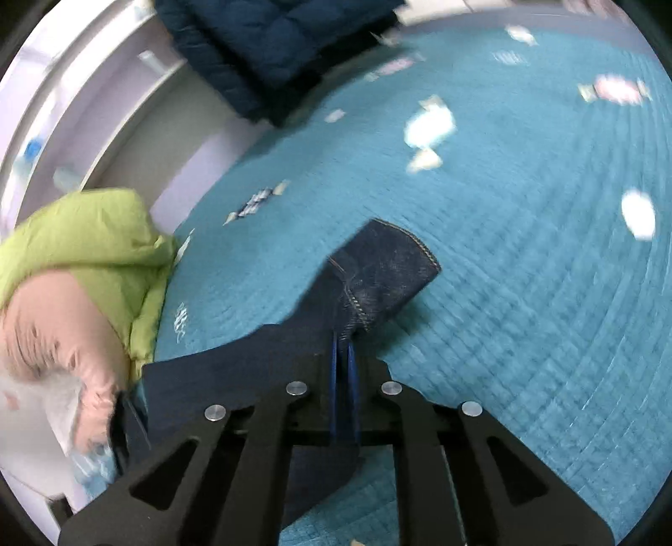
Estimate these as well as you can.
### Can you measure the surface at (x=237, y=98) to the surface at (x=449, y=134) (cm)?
approximately 47.1cm

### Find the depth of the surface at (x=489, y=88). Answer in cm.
approximately 26.5cm

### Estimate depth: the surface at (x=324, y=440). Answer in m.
approximately 0.067m

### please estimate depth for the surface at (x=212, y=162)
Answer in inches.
approximately 29.9in

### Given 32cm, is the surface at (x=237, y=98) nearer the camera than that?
no

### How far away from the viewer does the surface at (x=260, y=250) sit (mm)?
approximately 356mm

